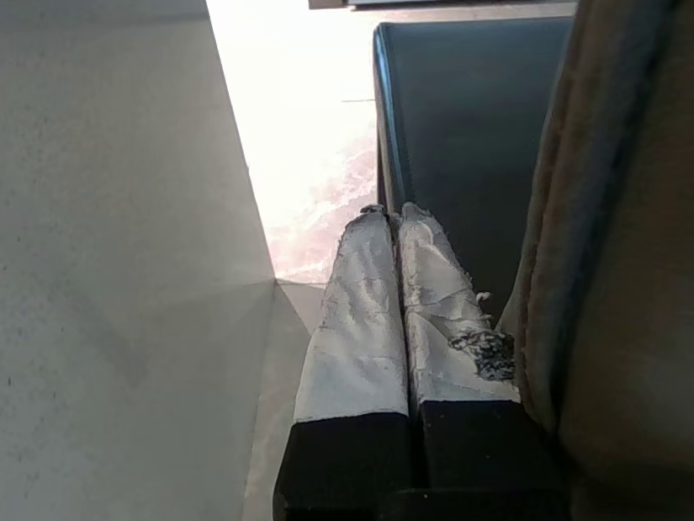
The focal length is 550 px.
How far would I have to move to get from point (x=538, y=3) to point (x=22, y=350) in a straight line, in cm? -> about 180.7 cm
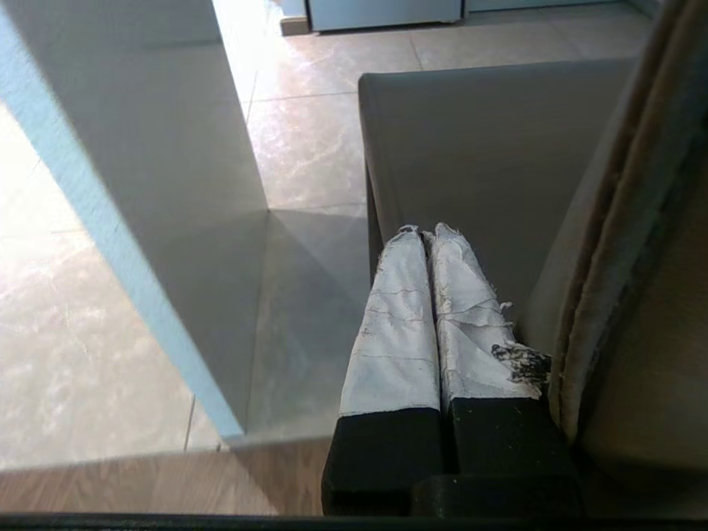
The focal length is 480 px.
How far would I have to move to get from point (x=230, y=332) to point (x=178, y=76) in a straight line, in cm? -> about 40.8 cm
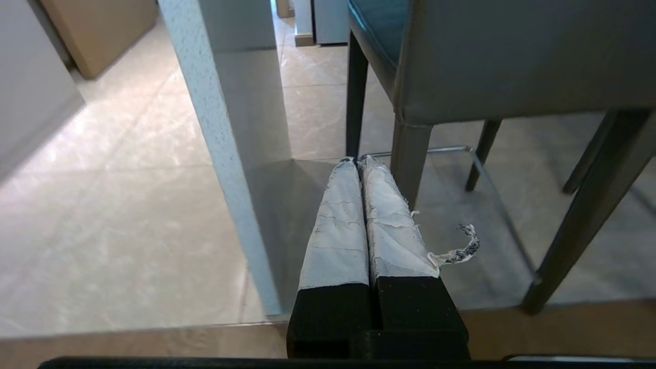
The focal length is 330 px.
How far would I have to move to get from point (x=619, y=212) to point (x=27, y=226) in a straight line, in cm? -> about 184.1 cm
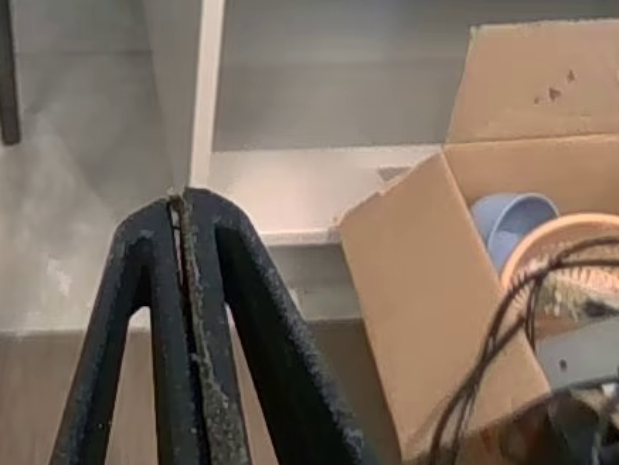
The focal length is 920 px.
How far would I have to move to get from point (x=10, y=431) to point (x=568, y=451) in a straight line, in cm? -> about 52.5 cm
